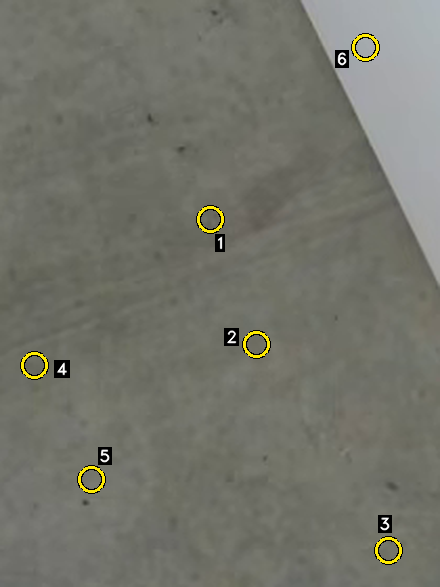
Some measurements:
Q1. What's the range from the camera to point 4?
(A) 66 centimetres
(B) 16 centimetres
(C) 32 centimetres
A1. (A)

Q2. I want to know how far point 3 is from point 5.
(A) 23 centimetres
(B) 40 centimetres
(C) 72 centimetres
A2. (A)

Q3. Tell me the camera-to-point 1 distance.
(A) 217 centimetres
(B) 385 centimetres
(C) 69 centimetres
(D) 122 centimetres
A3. (C)

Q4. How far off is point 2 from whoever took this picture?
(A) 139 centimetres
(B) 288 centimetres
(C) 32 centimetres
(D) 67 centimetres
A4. (D)

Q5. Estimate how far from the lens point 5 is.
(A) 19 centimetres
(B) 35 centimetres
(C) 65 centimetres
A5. (C)

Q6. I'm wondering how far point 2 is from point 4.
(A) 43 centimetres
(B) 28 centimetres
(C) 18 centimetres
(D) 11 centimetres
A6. (C)

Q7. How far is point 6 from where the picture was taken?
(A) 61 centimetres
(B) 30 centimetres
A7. (A)

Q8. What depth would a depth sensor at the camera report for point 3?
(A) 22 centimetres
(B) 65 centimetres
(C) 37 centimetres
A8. (B)

